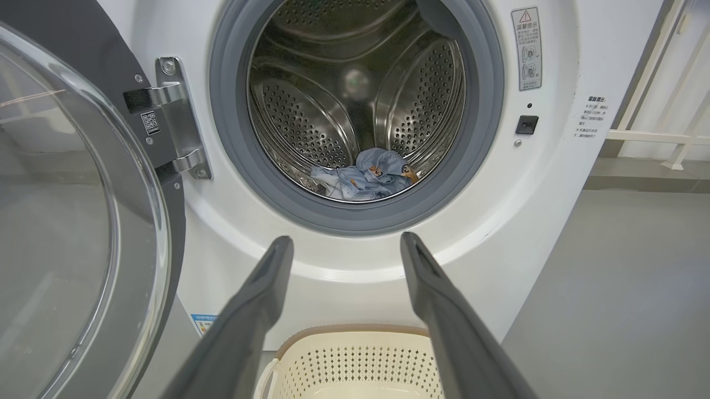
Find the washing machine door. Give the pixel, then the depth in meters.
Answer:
[66, 221], 0.186 meters

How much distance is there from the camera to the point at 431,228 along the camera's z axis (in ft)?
1.26

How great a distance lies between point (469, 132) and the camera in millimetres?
319

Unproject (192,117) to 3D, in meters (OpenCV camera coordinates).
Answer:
(-0.177, -0.086, 0.295)

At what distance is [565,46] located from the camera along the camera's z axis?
258 millimetres

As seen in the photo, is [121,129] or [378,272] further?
[378,272]

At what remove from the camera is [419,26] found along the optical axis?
49.3 centimetres

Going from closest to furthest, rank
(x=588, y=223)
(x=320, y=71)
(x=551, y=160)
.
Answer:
(x=551, y=160), (x=320, y=71), (x=588, y=223)

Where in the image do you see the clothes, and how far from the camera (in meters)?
(366, 177), 0.485 meters

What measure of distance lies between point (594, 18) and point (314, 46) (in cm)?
44.6

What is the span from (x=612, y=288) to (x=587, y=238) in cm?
23.3

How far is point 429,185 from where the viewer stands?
0.37 metres

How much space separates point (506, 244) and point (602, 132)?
0.579 ft

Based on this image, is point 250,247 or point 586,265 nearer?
point 250,247

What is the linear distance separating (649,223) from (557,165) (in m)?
1.06

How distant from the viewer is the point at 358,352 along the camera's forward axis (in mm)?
450

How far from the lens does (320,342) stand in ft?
1.44

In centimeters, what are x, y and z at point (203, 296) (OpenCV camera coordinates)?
(-23.9, 16.3, 42.9)

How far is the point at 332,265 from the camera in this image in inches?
16.37
